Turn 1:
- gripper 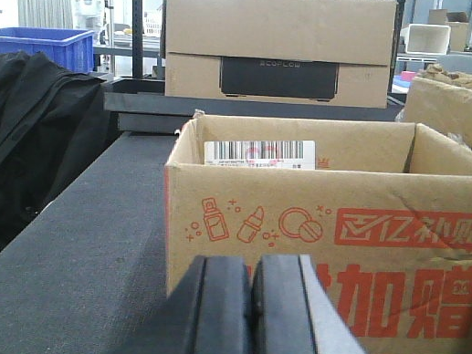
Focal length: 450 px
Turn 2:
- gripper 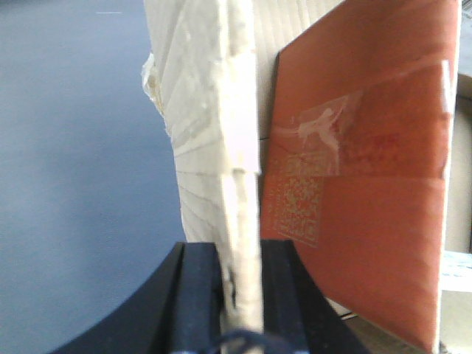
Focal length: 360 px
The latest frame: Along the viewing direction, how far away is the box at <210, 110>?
I'd say 9.1 cm.

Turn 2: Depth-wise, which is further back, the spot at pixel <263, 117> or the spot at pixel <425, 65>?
That's the spot at pixel <263, 117>.

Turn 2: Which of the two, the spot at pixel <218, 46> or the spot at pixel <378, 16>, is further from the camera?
The spot at pixel <378, 16>.

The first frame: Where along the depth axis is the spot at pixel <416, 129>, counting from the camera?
It's about 37.8 cm away.

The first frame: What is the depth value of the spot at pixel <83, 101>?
I'd say 104.2 cm.

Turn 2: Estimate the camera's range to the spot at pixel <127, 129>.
59.8 cm.

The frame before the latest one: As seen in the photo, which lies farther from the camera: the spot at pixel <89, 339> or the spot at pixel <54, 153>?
Probably the spot at pixel <54, 153>.

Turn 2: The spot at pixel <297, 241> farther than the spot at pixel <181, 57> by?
Around 10.3 cm deeper.

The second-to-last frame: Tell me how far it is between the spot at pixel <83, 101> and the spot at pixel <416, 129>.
Estimated: 84.3 cm.

